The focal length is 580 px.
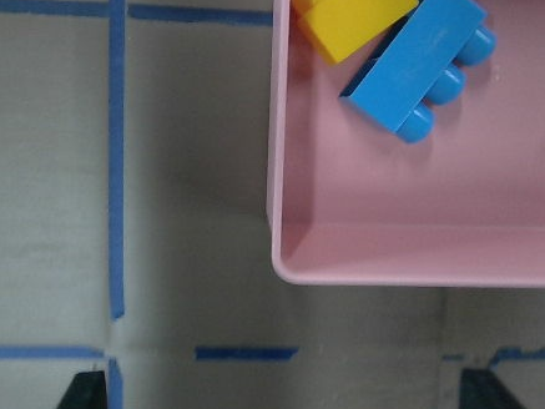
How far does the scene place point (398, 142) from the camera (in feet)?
1.323

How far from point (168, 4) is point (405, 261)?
0.219 metres

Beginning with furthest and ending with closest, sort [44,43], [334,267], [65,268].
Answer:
[65,268], [44,43], [334,267]

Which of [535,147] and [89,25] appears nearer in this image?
[89,25]

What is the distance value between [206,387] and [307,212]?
0.146 m

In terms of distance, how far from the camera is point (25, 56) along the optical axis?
14.30 inches

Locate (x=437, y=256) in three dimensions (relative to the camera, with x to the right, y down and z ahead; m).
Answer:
(0.097, 0.030, 0.351)

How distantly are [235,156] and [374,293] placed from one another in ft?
0.465

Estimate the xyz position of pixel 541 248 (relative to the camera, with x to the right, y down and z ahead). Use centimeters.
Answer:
(17.0, 2.8, 37.9)

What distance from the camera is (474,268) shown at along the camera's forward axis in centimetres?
33.3

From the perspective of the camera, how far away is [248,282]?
412 millimetres

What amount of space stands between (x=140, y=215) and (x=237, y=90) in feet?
0.354

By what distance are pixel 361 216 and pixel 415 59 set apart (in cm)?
11.4

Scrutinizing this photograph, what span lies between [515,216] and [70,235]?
0.314 metres

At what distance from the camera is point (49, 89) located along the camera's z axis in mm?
369

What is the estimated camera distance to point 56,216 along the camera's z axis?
386 mm

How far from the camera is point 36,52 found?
36.3cm

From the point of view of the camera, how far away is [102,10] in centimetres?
36.3

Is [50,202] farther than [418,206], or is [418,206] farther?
[418,206]

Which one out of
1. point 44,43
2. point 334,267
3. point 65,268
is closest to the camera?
point 334,267

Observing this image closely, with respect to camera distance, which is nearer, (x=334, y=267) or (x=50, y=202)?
(x=334, y=267)

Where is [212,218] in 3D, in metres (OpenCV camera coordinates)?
(-0.042, 0.010, 0.400)

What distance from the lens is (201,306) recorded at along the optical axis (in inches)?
16.18
